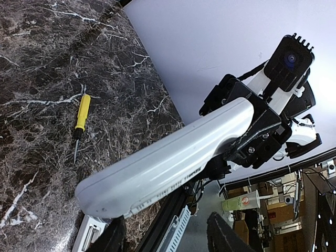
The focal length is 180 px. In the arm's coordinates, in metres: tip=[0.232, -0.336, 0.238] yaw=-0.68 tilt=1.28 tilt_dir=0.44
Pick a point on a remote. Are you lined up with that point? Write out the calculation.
Remote: pixel (163, 163)
Going straight down, the gripper lands at: (41, 217)
Gap right in the image: about -0.020 m (measured in the arm's xy plane; from this camera angle, the point appears right of the landing spot)
Gap up in the image: about 0.028 m
Image right, in the arm's axes = (cos(yaw), sin(yaw)) = (cos(-0.68), sin(-0.68)) = (0.778, -0.629)
Image up, in the arm's axes = (-sin(yaw), cos(yaw)) = (0.629, 0.778)
Move = gap right * image right + gap up * image up = -0.020 * (0.778, -0.629) + 0.028 * (0.629, 0.778) = (0.002, 0.034) m
New position = tip + move = (0.232, -0.336) + (0.002, 0.034) = (0.234, -0.302) m
Distance to move = sqrt(0.002^2 + 0.034^2) = 0.034 m
Lined up (within 0.02 m)? 0.034 >= 0.02, so no
